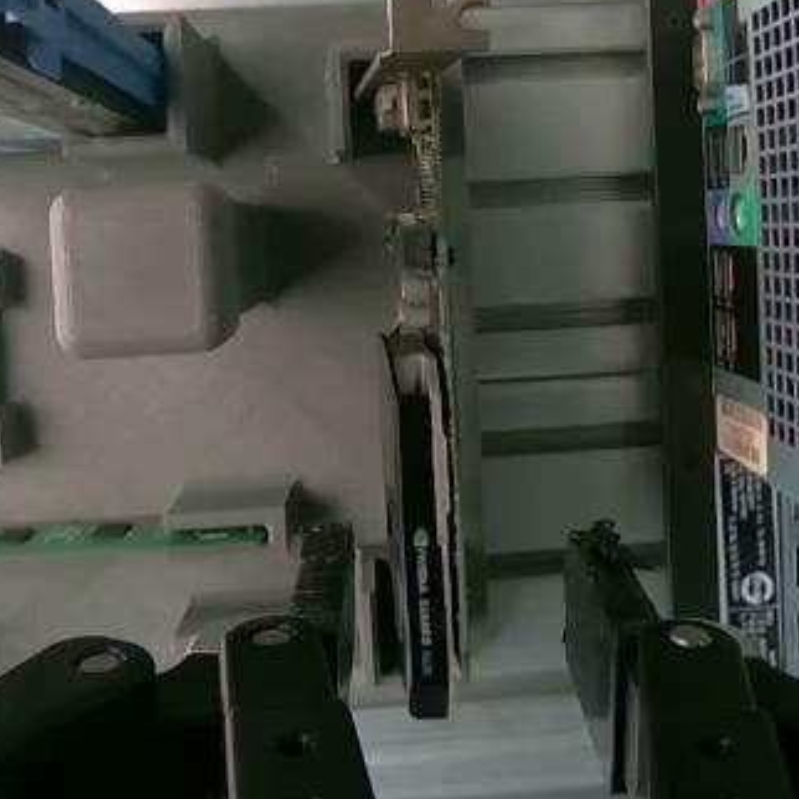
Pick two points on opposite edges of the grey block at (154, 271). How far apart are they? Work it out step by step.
Physical size ≈ 2.8 cm
Endpoints: (150, 185), (159, 353)
Size in the image = √((159 − 150)² + (353 − 185)²) = 168 px
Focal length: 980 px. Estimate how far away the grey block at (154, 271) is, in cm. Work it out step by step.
Depth = focal length × physical size / size in the image = 980 × 2.8 / 168 = 16.3 cm
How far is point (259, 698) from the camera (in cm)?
9.0
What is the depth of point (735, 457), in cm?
27.9
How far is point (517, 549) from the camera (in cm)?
31.3
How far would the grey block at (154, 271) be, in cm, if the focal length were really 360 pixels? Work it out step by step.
Depth = focal length × physical size / size in the image = 360 × 2.8 / 168 = 6.0 cm
